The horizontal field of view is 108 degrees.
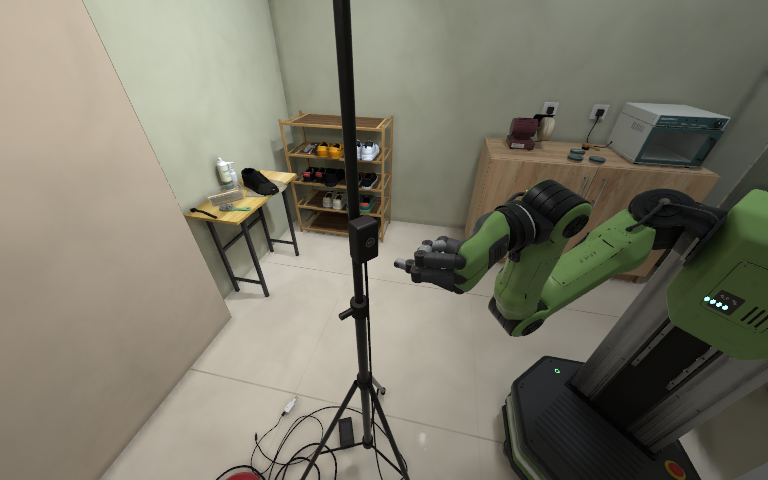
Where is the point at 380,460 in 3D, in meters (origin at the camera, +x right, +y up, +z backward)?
(-0.013, -0.833, -1.052)

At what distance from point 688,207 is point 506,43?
1545 mm

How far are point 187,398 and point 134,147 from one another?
1.05m

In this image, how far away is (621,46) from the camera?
4.965 ft

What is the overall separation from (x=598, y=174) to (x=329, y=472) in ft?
6.14

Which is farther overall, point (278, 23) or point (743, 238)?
point (278, 23)

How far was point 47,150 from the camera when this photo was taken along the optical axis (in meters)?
0.76

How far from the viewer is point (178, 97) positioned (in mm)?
1240

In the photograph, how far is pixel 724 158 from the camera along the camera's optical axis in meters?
1.61

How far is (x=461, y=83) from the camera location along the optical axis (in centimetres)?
176.5

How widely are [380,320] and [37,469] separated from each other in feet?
4.19

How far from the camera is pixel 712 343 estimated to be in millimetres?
519

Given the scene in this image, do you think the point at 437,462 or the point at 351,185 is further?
the point at 437,462

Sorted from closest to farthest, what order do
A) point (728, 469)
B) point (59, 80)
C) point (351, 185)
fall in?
point (351, 185), point (59, 80), point (728, 469)

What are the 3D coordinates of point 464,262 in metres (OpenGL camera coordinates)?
(0.089, -0.025, -0.309)

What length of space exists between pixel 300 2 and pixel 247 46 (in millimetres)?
442

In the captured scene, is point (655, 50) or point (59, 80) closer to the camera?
point (59, 80)

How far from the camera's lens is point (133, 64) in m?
1.05

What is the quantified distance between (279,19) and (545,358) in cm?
239.0

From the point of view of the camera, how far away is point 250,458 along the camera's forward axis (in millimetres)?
1053

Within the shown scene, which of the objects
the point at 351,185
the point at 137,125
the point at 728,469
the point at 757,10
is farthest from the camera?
the point at 757,10

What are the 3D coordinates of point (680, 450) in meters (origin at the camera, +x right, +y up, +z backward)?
(0.933, -0.663, -0.876)

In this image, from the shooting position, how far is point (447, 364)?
136.7cm
